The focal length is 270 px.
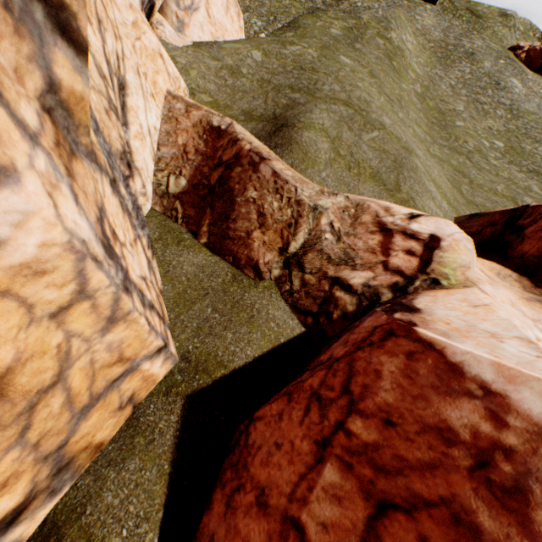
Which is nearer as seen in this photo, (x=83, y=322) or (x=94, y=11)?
(x=83, y=322)

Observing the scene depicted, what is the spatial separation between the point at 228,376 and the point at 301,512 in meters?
2.98

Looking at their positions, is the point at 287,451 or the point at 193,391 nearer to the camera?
the point at 287,451

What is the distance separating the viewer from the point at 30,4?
3170 mm

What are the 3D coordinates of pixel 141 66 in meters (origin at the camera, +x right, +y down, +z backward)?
(-4.56, -7.23, -9.58)

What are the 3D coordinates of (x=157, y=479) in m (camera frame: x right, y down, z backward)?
(-1.93, 3.54, -4.60)

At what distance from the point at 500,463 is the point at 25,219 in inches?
213

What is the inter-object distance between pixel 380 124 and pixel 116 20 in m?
11.4

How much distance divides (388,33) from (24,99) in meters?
35.6

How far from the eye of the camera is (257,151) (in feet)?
28.8

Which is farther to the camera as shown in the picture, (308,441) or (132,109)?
(132,109)

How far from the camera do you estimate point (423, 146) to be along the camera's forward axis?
17391mm

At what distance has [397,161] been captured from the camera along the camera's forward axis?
479 inches

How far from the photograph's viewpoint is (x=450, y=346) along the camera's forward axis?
3.66m

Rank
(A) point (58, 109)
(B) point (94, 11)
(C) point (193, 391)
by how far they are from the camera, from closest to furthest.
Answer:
(A) point (58, 109) → (C) point (193, 391) → (B) point (94, 11)

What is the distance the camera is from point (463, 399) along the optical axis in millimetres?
3215

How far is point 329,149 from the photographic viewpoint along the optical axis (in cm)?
1143

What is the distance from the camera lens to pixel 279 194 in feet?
27.1

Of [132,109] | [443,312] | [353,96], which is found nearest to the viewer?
[443,312]

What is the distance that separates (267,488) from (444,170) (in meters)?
18.4

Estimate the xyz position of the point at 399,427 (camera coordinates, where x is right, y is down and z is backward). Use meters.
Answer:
(1.58, 1.93, -3.34)

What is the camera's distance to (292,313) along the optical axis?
712 cm

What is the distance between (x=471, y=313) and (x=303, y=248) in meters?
4.23
